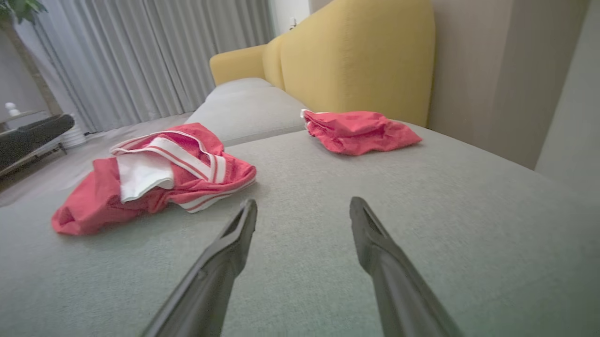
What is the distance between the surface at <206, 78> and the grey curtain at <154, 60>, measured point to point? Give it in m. Best guess: 0.69 m.
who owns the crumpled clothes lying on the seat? i can't tell who owns them from a photo.
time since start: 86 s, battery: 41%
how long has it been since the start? 86 seconds
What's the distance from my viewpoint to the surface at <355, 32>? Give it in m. 0.61 m from the camera.
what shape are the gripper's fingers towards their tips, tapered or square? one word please tapered
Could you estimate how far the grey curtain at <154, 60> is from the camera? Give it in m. It's about 3.16 m away.
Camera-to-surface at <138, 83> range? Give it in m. Estimated at 3.23 m.
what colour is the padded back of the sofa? the padded back is yellow.
